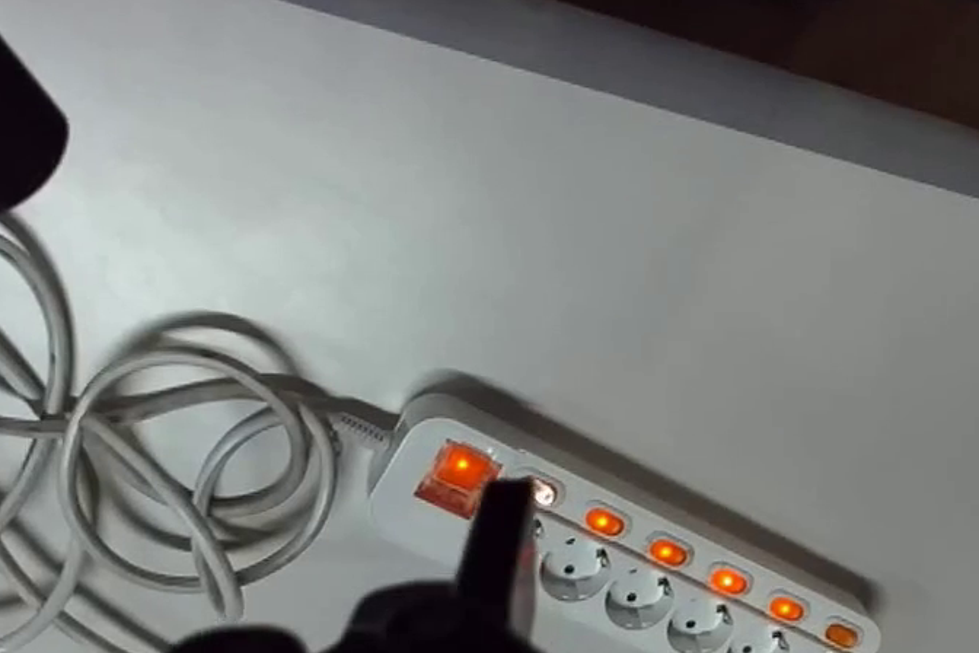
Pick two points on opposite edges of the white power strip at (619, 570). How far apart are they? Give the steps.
Physical size: about 8.4 cm
Edge pixels: (592, 630), (655, 495)
Apparent size = sqrt((655 - 592)^2 + (630 - 495)^2) = 149 px
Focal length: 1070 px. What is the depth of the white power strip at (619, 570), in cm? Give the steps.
Distance = focal length * physical size / apparent size = 1070 * 8.4 / 149 = 60.3 cm
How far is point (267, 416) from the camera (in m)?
0.540
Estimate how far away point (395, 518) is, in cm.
53.9
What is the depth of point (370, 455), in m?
0.563
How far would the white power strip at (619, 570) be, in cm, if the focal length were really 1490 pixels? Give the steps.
Distance = focal length * physical size / apparent size = 1490 * 8.4 / 149 = 84.0 cm
